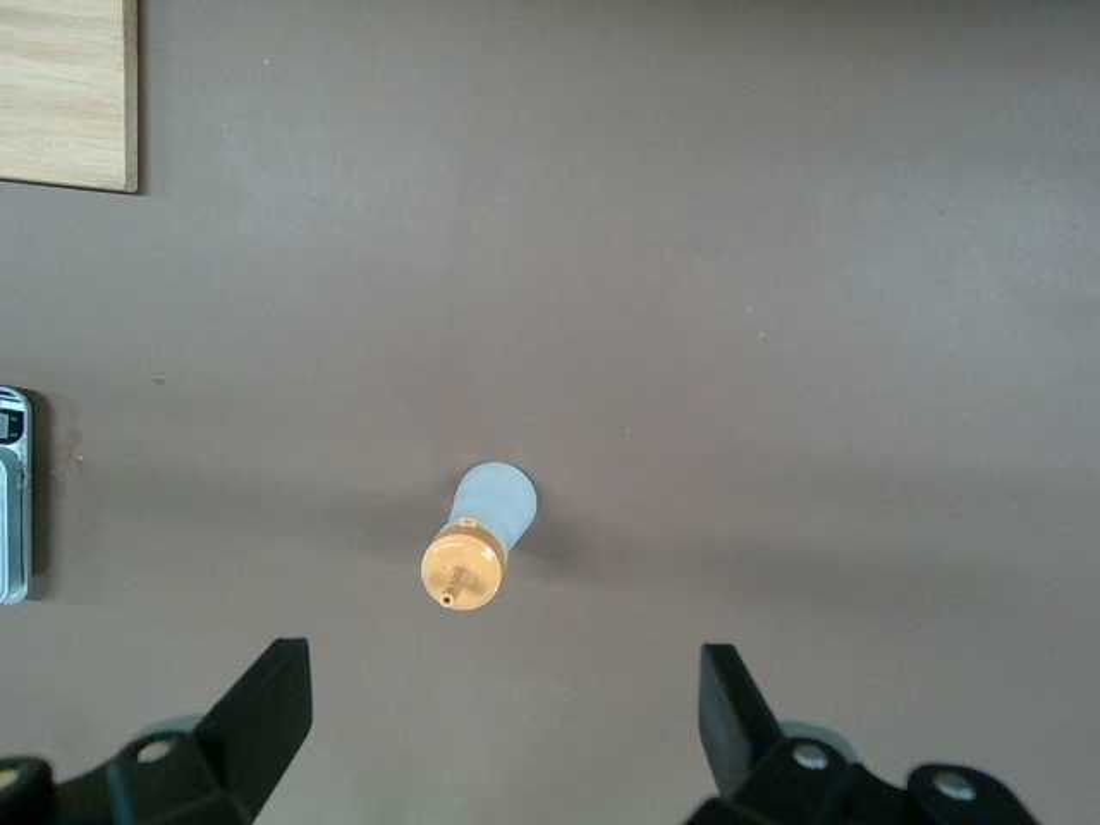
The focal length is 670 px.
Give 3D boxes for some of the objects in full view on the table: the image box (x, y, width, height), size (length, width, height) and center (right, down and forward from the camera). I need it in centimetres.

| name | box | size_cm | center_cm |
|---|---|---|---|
| blue bottle | [421, 462, 117, 148] | [6.1, 5.9, 17.6] | [-5.0, 8.2, 49.8] |

